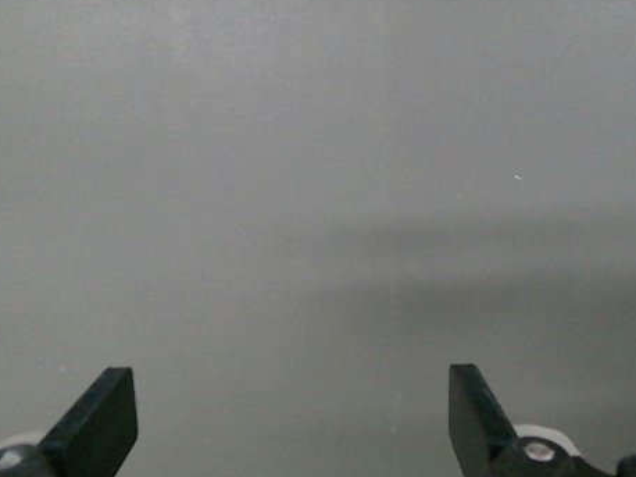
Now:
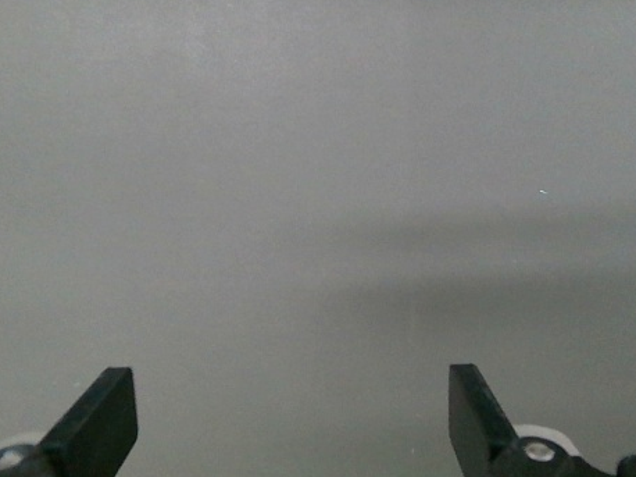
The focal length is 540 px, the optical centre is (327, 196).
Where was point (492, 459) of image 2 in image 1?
on the gripper
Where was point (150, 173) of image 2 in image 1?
[136, 158]
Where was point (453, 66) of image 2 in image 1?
[431, 54]
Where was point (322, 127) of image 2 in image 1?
[305, 114]
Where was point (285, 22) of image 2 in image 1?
[268, 11]
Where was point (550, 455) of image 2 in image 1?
on the gripper
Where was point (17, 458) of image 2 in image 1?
on the gripper
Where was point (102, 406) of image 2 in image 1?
on the gripper
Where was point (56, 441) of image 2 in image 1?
on the gripper
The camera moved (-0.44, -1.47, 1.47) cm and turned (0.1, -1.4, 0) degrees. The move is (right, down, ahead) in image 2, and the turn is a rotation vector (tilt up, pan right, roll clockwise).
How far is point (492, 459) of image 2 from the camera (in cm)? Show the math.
Same point in image 1: it moves with the camera, so can't triangulate
Estimated depth ≈ 11.5 cm
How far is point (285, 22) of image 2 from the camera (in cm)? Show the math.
Same point in image 1: (268, 11)
Lens distortion: small
Corrected for the turn = (268, 11) rotated by (-0.1, 1.4, 0) degrees = (281, 12)
Parallax in y = 12 - 22 = -10 px
Pixels from centre = 12 - 196 = -184 px
Depth = (focal length · move down - pixels from centre · move ahead) / parallax = (540 · (-1.47) - (-184) · 1.47) / (-10) = (-793.8 - (-270.48)) / (-10) = -523.32 / (-10) = 52.3 cm
